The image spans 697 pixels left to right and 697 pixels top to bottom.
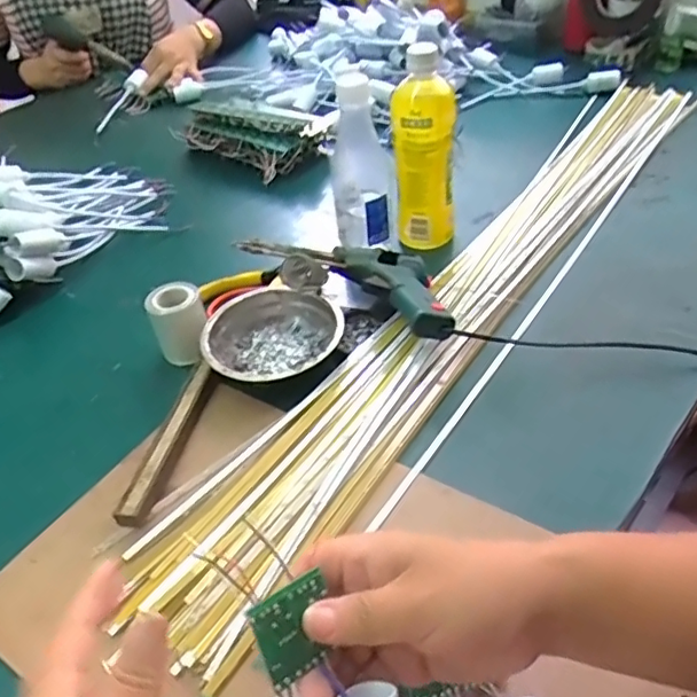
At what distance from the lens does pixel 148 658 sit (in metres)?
0.40

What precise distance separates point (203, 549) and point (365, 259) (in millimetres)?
298

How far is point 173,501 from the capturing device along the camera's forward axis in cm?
50.1

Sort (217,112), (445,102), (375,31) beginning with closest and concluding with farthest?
(445,102), (217,112), (375,31)

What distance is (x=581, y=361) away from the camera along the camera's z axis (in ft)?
1.76

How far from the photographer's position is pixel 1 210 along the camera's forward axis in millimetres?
702

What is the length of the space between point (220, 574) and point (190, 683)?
69 millimetres

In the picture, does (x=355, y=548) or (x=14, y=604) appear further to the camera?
(x=14, y=604)

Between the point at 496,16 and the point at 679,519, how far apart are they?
0.90 metres

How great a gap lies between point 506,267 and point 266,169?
14.29 inches

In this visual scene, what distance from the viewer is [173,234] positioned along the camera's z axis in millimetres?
803

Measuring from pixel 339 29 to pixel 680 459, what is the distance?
89.8 cm

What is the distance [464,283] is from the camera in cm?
61.6

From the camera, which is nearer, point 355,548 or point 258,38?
point 355,548

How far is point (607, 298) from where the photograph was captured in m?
0.67

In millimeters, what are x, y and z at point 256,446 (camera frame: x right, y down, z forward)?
(-74, 79, 522)

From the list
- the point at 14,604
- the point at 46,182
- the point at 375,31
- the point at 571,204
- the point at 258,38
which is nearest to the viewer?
the point at 14,604

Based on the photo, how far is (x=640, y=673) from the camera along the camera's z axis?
30.8 cm

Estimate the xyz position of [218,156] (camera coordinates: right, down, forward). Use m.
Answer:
(-0.180, -0.266, 0.898)

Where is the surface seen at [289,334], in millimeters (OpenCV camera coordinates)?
(-57, -14, 626)

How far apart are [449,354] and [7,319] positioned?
0.47 metres

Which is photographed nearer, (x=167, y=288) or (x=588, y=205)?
(x=167, y=288)

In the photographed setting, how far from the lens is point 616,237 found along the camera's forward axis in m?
0.64
